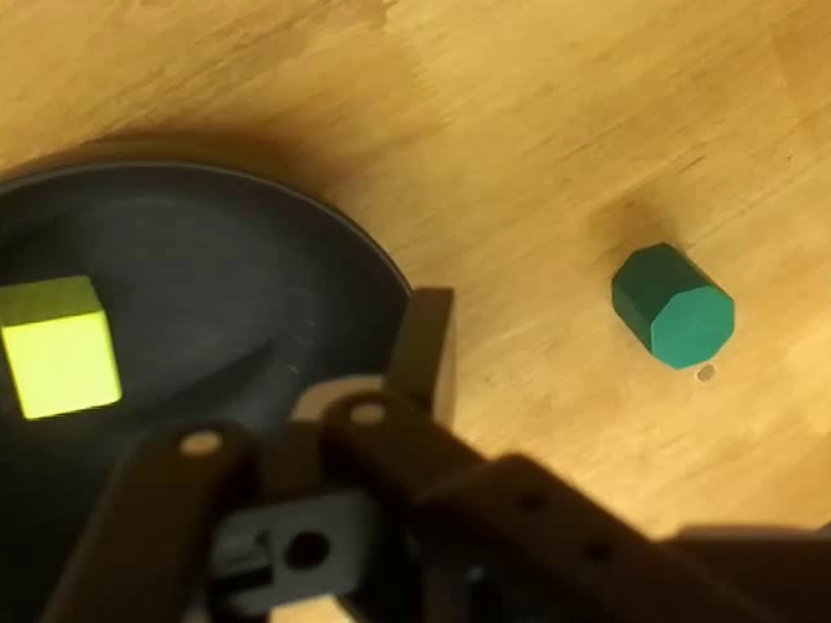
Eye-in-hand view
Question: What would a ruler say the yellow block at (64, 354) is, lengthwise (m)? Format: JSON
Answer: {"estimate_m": 0.043}

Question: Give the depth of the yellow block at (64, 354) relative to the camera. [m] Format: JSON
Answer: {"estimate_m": 0.289}

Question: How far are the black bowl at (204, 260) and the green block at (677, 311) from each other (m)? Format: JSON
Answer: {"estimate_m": 0.177}

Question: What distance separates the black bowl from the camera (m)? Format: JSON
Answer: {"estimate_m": 0.324}

